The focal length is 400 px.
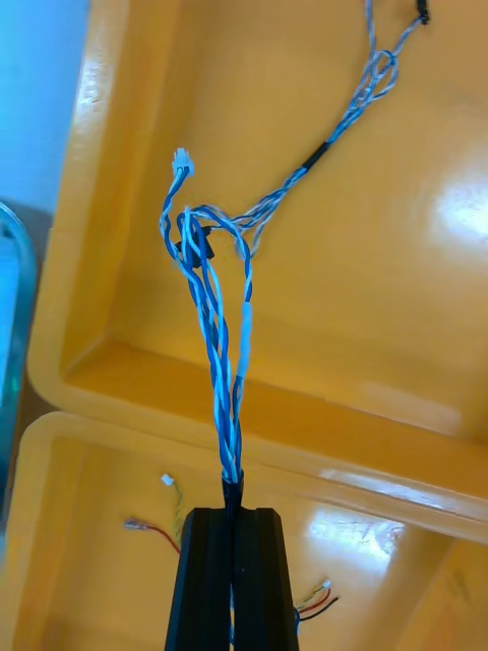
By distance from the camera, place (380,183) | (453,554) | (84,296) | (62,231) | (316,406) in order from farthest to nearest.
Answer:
(453,554) → (316,406) → (380,183) → (84,296) → (62,231)

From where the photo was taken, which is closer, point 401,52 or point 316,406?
point 401,52

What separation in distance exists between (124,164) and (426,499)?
0.26 meters

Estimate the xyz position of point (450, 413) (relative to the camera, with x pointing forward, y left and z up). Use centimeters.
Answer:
(28.7, -15.5, -6.3)

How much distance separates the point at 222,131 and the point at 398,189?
0.11 meters

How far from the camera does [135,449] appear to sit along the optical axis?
0.726 ft

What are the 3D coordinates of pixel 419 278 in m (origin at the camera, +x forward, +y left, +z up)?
(0.258, -0.119, 0.030)

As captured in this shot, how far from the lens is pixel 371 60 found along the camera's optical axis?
22.1cm

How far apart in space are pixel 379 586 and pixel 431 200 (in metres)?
0.31

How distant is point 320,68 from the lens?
0.22m

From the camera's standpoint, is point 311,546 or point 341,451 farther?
point 311,546

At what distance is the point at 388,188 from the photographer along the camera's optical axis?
24.1cm

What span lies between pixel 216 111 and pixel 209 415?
175mm

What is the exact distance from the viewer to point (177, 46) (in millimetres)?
221

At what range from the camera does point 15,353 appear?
246 mm

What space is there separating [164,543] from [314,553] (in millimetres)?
121

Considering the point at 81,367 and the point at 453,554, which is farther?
the point at 453,554

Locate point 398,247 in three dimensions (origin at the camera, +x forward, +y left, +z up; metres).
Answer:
(0.252, -0.102, 0.049)

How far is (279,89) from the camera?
0.23 meters

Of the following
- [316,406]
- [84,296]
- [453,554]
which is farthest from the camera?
[453,554]

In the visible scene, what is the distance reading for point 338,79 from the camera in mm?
225

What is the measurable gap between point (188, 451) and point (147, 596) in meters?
0.20

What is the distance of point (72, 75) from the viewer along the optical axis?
22.8cm
